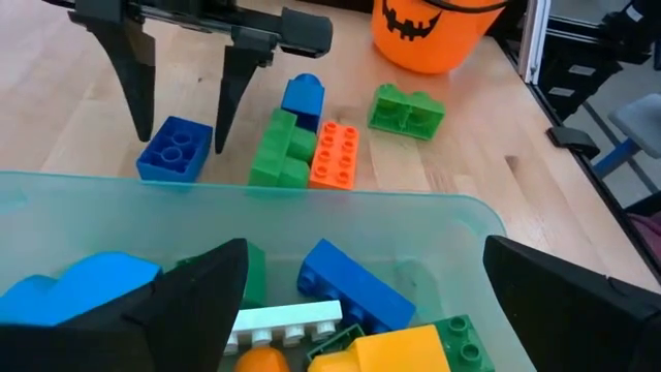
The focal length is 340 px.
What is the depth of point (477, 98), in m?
0.383
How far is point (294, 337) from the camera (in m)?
0.166
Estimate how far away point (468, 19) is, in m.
0.313
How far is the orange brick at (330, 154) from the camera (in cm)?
25.9
